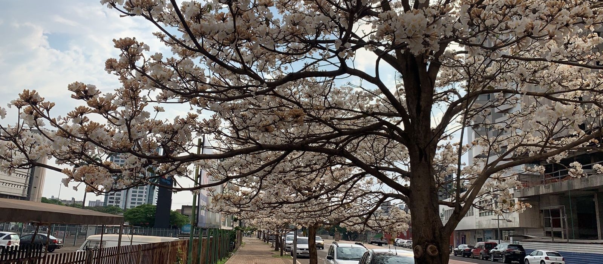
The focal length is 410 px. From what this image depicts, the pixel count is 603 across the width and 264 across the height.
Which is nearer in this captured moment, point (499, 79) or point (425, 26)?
point (425, 26)

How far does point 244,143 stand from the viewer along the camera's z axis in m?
5.09

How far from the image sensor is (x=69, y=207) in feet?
25.3

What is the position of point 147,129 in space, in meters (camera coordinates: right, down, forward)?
(-1.54, -0.02, 4.08)

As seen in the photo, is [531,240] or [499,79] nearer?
[499,79]

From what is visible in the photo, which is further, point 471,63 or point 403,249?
point 403,249

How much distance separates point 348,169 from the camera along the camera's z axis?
9.97m

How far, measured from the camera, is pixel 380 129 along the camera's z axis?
17.1ft

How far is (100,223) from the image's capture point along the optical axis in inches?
261

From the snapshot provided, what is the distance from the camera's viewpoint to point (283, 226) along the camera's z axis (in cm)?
2352

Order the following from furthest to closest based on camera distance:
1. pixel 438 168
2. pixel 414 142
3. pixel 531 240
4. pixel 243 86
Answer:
pixel 531 240
pixel 438 168
pixel 414 142
pixel 243 86

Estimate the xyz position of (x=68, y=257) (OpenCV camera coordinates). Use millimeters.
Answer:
(-3204, 1722, 5605)

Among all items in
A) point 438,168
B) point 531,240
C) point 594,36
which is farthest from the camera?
point 531,240

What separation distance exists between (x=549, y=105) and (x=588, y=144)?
1105 millimetres

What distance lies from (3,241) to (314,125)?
22.2 m

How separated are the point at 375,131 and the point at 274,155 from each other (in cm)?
202

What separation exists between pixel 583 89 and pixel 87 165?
5.77 meters

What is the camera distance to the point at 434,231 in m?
4.66

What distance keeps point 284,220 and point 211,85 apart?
14.5 m

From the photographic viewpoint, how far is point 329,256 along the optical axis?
47.1 ft

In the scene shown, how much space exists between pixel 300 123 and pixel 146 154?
1.71m

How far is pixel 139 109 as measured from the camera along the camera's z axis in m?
3.88

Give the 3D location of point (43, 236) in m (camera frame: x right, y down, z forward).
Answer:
(-15.50, 6.25, 24.47)
